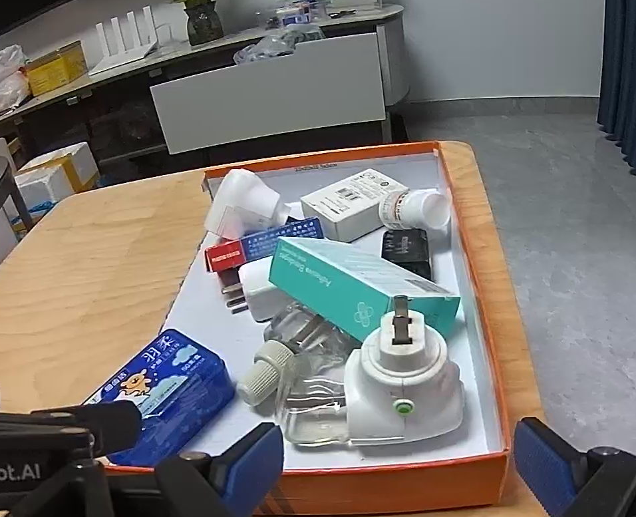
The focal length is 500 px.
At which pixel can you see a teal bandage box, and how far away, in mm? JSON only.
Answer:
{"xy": [362, 283], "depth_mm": 265}

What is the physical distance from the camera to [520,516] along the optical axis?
0.660ft

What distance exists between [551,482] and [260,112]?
1.268m

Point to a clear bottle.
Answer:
[317,418]

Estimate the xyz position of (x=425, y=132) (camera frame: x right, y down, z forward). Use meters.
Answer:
(0.351, -0.430, 1.621)

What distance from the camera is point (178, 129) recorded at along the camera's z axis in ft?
4.280

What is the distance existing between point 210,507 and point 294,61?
1.228 m

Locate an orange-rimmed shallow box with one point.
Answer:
[482, 310]

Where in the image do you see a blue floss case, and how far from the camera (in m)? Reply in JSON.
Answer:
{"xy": [166, 393], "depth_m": 0.267}

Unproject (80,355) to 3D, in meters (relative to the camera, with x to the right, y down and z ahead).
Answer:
(-0.198, 0.073, 0.370)

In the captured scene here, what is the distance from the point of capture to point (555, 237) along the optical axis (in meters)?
1.030

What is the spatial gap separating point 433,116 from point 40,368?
161.6 centimetres

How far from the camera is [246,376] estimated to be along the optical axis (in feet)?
0.921

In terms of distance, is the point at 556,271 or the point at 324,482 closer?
the point at 324,482

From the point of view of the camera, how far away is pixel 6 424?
4.07 inches

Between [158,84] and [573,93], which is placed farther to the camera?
[573,93]

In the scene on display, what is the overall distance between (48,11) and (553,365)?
77.38 inches

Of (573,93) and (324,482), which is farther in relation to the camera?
(573,93)

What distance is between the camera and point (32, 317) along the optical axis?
0.436 m

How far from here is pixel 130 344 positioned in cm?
36.7

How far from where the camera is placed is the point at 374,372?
0.221m
